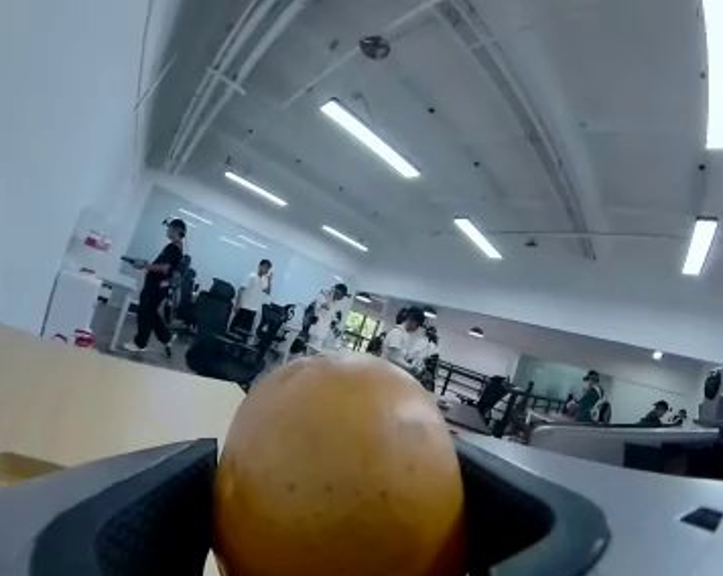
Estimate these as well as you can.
<question>Estimate how far the spot at (x=68, y=303) lies from the spot at (x=51, y=333) in the physical scene. Reply in plain English.</question>
<answer>From the spot at (x=51, y=333) to the spot at (x=68, y=303) it is 0.8 feet.</answer>
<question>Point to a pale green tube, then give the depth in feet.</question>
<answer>I don't see any pale green tube in this image.</answer>
<question>Report the point-to-point distance between the fruit seen at (x=338, y=512) and the spot at (x=330, y=86). Reply in plain English.</question>
<answer>distance from the fruit seen at (x=338, y=512) to the spot at (x=330, y=86) is roughly 12.0 feet</answer>
<question>How far back from the lens is the spot at (x=583, y=270)? Reply in plain English.</question>
<answer>The photo places the spot at (x=583, y=270) at a depth of 13.8 feet.</answer>
